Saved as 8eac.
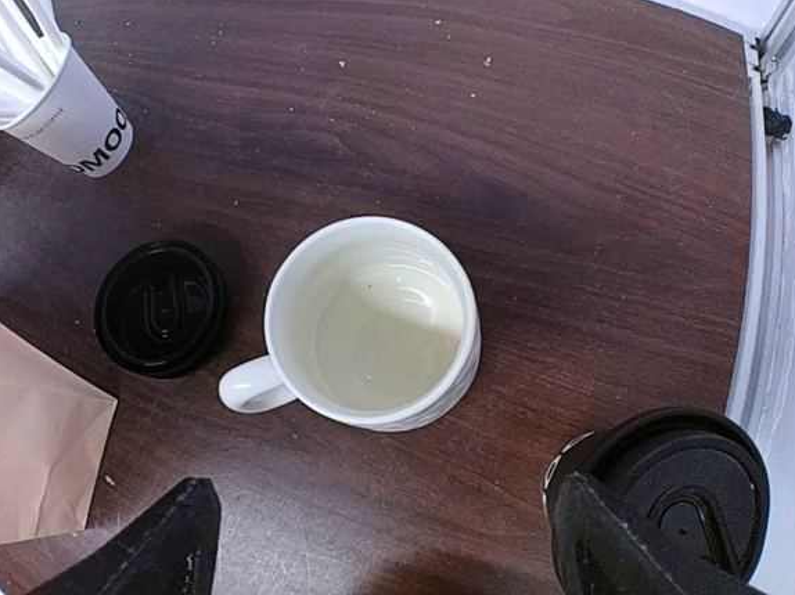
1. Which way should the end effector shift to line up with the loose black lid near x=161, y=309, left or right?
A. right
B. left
B
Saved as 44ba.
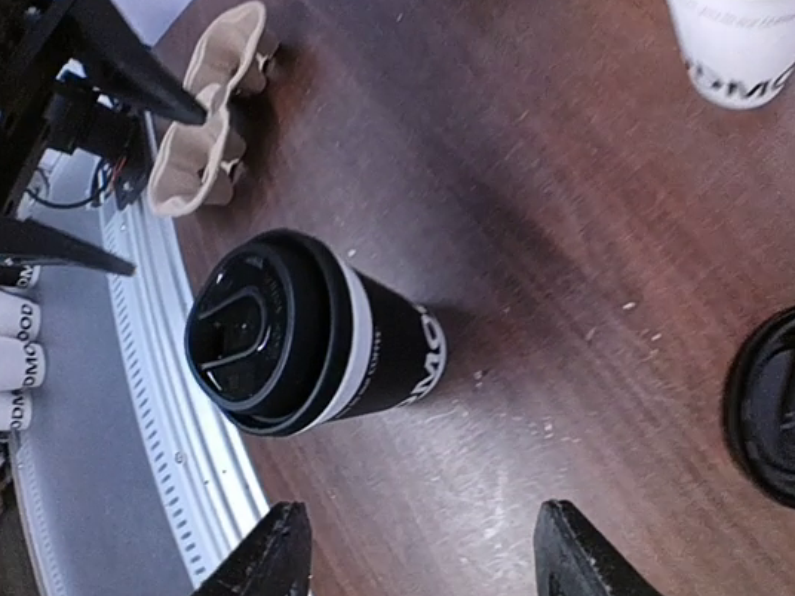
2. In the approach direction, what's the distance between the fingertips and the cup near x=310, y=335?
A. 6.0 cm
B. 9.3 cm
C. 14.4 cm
B
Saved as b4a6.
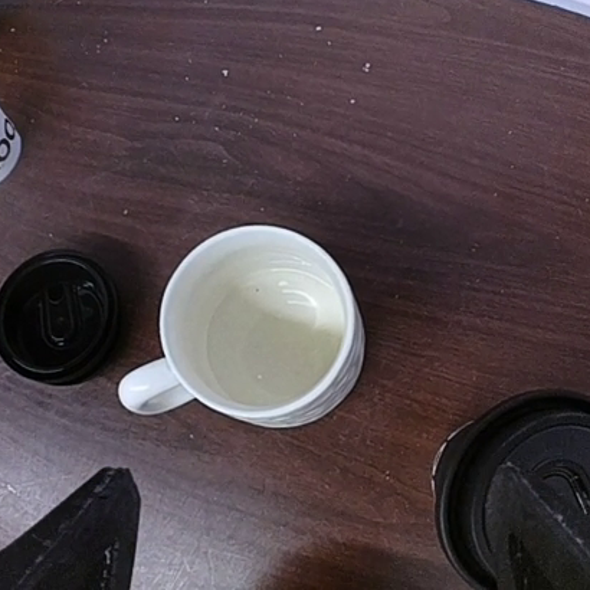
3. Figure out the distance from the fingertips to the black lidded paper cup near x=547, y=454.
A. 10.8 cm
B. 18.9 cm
A
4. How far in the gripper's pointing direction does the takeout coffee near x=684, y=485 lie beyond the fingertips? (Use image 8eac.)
1.9 cm
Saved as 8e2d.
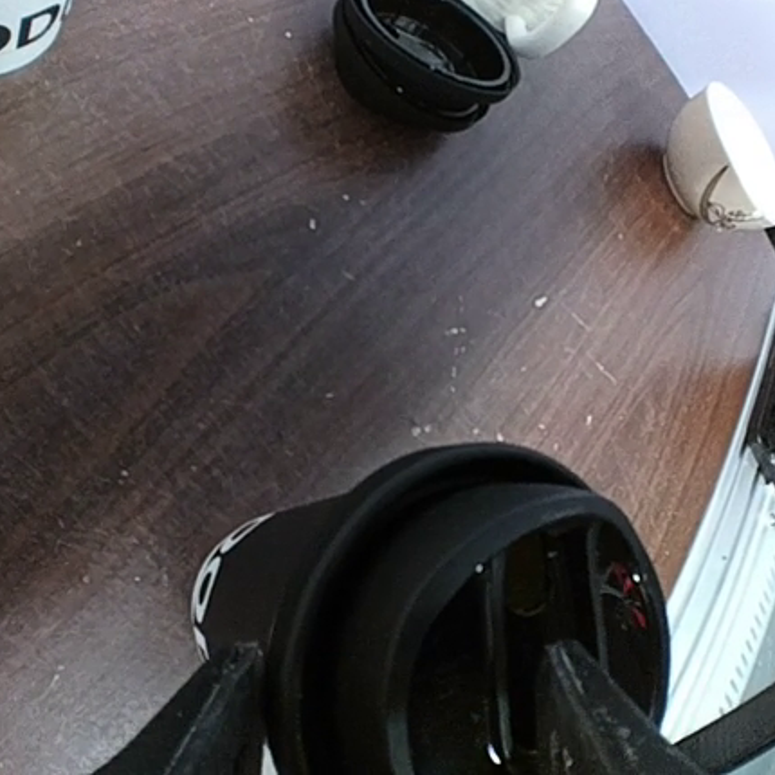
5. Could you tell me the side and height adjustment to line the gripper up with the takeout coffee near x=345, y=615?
0.9 cm to the left and 0.9 cm up
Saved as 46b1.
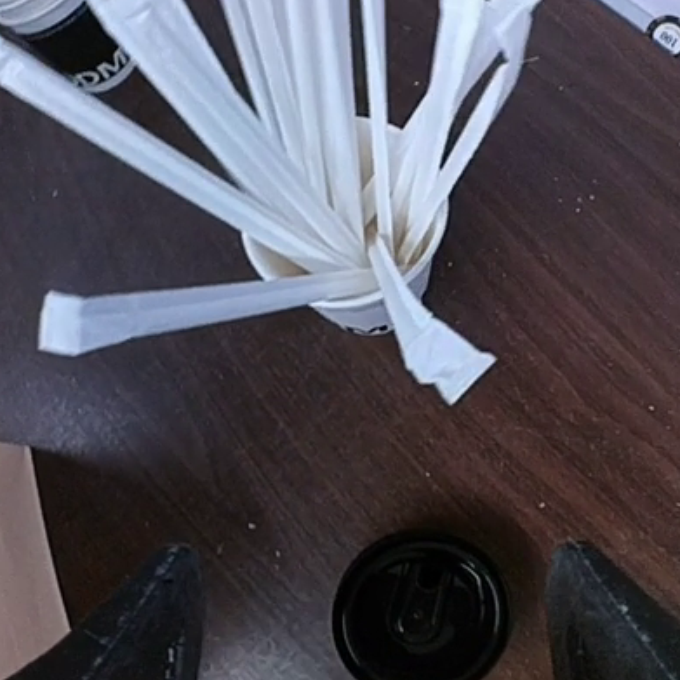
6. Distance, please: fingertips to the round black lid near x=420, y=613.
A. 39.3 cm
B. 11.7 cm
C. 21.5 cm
C
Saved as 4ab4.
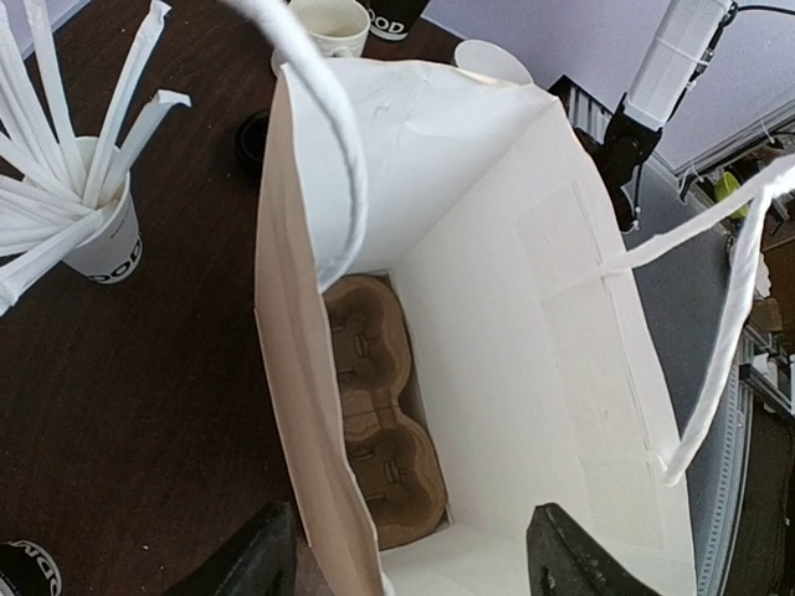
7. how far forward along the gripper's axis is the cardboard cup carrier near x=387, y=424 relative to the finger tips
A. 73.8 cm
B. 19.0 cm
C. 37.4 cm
B
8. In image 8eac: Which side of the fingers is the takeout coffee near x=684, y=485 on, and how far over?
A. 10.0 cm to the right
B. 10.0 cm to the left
A
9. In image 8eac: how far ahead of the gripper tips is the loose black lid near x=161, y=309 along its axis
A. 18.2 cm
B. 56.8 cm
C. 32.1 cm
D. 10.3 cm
A
